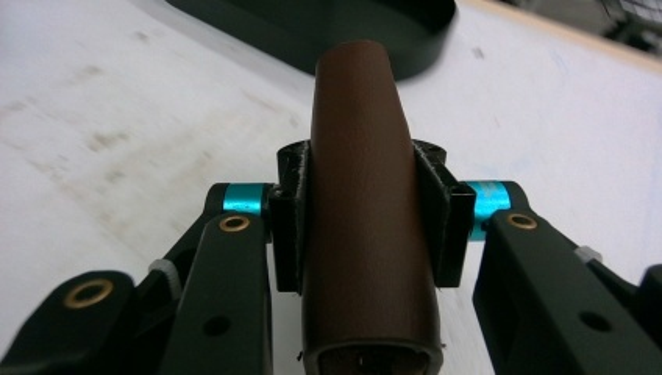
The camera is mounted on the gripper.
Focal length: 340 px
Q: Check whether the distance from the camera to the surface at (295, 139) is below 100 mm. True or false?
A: False
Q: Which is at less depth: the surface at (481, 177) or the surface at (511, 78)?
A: The surface at (481, 177)
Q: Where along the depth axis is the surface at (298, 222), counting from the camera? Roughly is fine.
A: Approx. 83 mm
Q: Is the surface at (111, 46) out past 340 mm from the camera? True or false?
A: False
